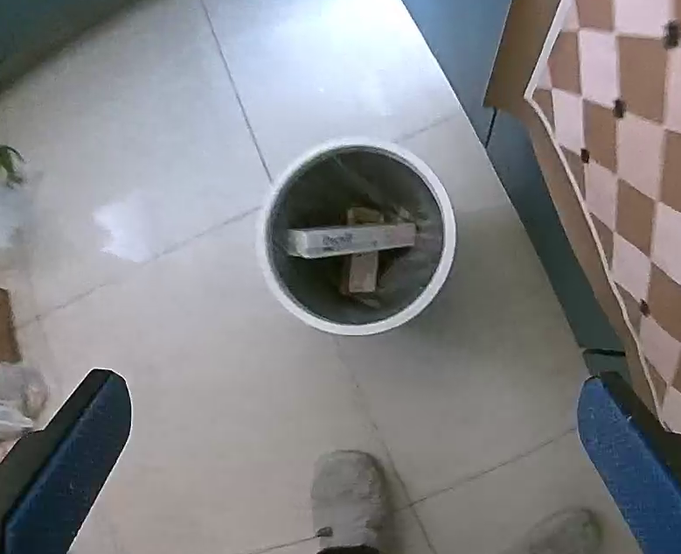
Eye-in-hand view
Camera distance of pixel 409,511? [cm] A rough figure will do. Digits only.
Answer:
85
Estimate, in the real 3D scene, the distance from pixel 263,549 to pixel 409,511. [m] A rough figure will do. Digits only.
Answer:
0.27
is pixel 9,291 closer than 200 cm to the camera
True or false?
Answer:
true
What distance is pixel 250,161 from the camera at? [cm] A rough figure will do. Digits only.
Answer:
96
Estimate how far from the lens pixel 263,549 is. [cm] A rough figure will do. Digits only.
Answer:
89
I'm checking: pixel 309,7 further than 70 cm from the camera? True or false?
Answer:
true
